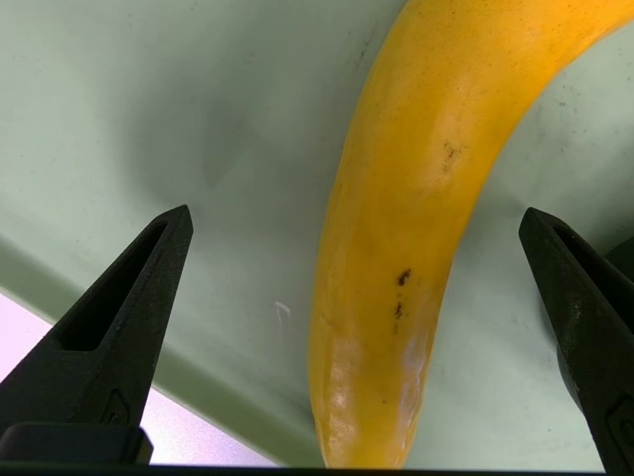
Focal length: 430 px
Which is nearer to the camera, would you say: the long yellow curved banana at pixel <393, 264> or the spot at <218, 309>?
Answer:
long yellow curved banana at pixel <393, 264>
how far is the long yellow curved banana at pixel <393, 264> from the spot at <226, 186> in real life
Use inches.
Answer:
2.4
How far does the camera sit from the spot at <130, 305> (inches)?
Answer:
3.2
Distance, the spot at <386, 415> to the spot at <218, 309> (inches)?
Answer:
2.6
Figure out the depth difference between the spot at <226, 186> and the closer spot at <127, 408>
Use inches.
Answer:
2.0
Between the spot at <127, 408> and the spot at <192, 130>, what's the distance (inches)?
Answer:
3.0
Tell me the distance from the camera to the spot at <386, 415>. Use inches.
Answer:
4.6
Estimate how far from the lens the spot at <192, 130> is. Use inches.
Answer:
4.9
